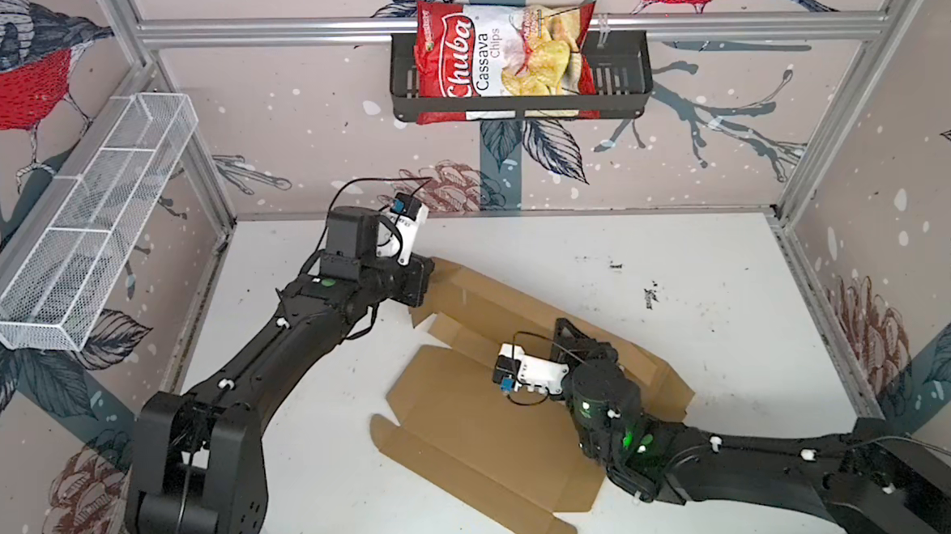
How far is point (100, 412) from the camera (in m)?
0.878
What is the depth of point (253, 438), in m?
0.463
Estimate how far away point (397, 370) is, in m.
0.990
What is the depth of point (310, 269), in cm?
70.8
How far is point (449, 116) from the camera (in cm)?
90.7
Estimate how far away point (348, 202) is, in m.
1.249
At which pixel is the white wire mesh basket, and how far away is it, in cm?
(59, 298), 71.0 cm
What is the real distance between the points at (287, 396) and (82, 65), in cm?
63.7
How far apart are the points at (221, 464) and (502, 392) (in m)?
0.367
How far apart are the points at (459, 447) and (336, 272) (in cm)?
37.3
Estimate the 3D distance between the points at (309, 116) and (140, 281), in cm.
41.1
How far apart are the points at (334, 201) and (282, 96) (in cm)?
48.1
